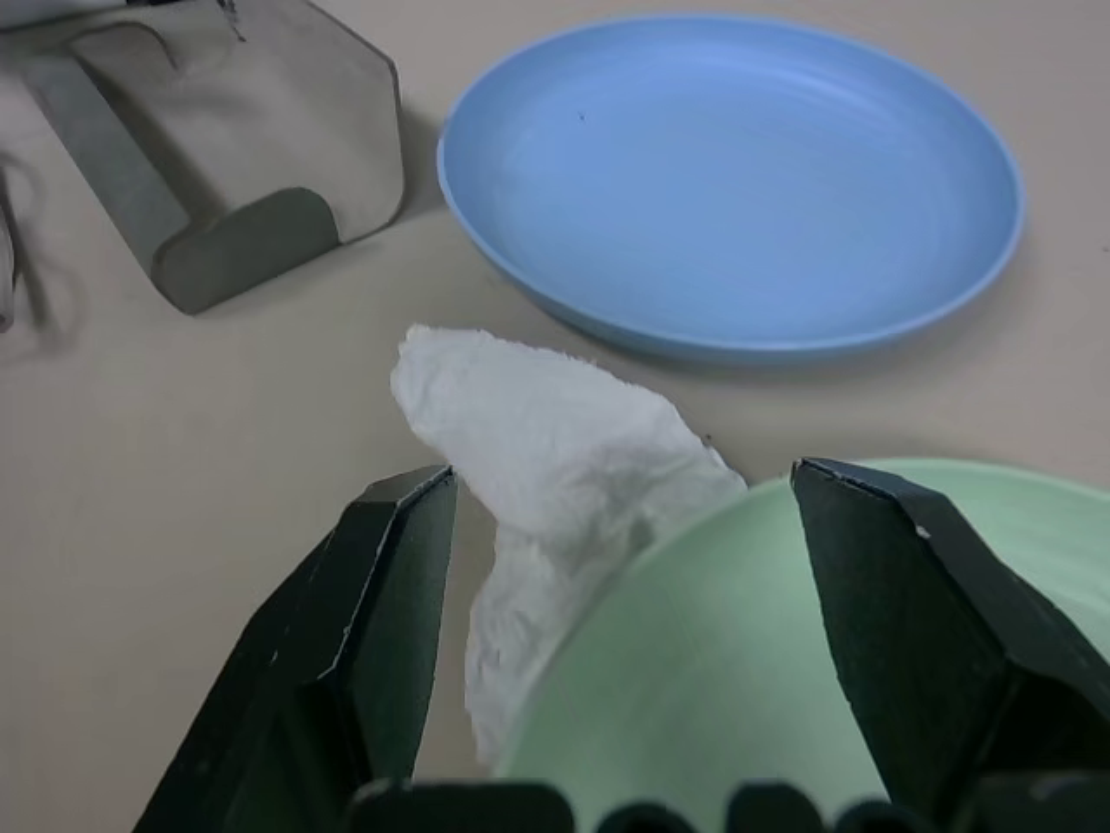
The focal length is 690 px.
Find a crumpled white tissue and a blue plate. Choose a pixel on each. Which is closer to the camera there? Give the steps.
Crumpled white tissue: pixel (555, 452), depth: about 13.4 cm
Blue plate: pixel (729, 176), depth: about 25.3 cm
Comparison: 13.4 < 25.3
Closer to the camera: crumpled white tissue
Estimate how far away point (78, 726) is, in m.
0.142
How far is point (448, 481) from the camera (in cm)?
10.2
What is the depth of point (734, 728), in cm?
13.8
